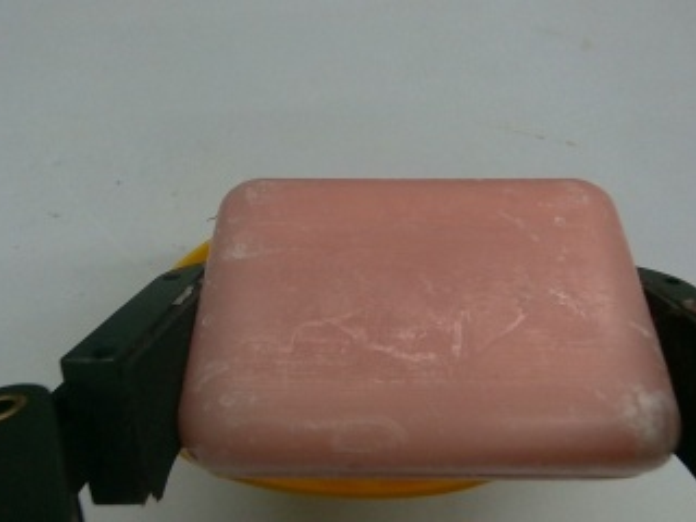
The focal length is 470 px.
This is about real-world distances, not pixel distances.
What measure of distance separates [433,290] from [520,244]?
0.055 feet

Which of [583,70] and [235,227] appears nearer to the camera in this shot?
[235,227]

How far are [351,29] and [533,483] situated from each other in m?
0.220

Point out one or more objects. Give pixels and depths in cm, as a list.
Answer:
- pink soap bar (427,327): 7.0 cm

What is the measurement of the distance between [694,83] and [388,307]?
0.251m

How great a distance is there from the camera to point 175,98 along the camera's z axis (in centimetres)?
21.9

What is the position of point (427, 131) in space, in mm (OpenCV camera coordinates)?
(36, -59, 213)

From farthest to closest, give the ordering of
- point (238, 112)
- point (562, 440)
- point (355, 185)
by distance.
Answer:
1. point (238, 112)
2. point (355, 185)
3. point (562, 440)

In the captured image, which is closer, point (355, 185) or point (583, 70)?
point (355, 185)

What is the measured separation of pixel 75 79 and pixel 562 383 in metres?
0.245

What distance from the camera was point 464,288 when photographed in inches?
2.88

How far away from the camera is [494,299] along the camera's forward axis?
0.236 feet

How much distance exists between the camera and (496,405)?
64 millimetres

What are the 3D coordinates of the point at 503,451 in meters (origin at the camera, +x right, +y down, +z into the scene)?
(0.021, 0.026, 0.063)

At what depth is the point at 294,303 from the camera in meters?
0.073

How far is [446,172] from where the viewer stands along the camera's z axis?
0.665ft

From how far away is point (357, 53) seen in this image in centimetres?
23.4

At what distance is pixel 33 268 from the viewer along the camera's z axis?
0.593 ft
